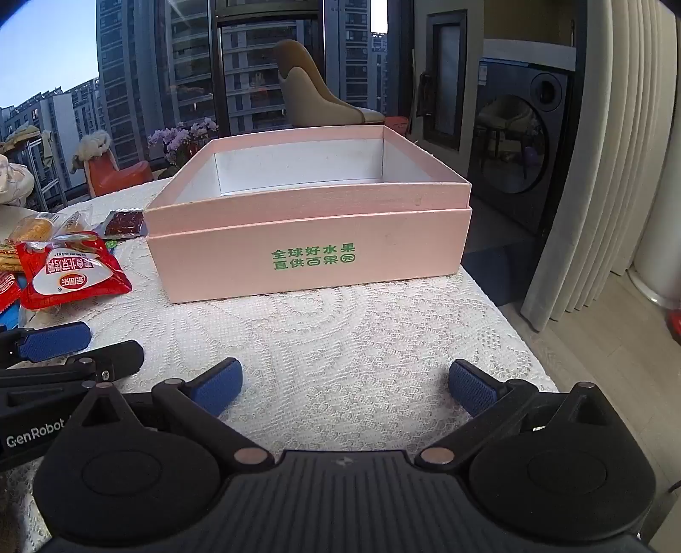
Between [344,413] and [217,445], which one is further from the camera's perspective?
[344,413]

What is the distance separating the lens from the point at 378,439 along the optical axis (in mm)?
125

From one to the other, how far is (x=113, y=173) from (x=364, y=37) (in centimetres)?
194.8

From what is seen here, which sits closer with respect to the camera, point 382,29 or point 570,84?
point 570,84

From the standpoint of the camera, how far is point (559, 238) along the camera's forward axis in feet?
2.278

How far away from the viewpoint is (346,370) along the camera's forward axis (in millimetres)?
154

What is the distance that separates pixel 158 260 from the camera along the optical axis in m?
0.167

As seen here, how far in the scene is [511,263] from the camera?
1134mm

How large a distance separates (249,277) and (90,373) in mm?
109

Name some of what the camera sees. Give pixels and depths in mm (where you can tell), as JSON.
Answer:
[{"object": "red-and-white packet", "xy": [72, 272], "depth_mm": 176}, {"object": "curtains", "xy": [613, 170]}, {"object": "small brown-filled packet", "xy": [124, 223], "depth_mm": 278}]

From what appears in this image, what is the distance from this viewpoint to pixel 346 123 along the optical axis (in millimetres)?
1489

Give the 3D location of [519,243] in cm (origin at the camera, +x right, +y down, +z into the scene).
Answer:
(76.7, -20.0, 124.9)

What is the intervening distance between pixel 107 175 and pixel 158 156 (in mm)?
396

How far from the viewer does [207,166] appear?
28.1 centimetres

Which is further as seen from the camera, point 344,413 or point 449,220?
point 449,220

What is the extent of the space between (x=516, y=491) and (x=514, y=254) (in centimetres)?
133.7

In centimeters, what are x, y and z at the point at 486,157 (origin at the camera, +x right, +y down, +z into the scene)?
(76.2, -71.1, 149.6)

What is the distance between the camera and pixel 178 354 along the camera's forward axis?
16.0 centimetres
